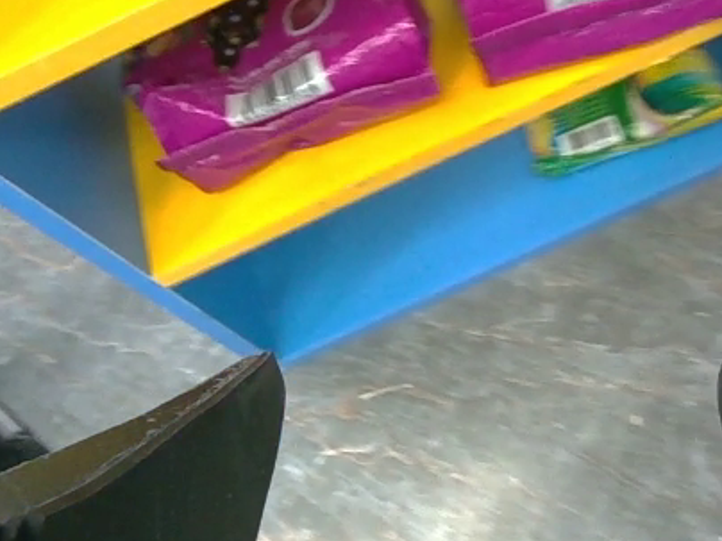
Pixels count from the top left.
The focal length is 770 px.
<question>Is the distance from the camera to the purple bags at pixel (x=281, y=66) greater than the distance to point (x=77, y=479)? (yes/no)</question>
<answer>Yes.</answer>
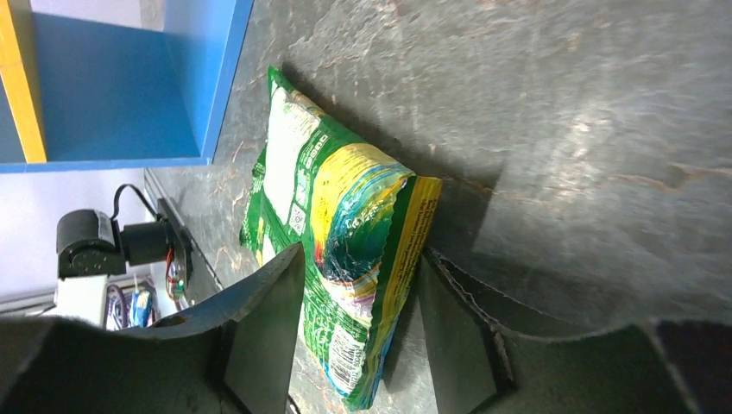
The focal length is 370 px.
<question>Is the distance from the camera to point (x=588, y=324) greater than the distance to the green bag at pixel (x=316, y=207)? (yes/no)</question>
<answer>No.</answer>
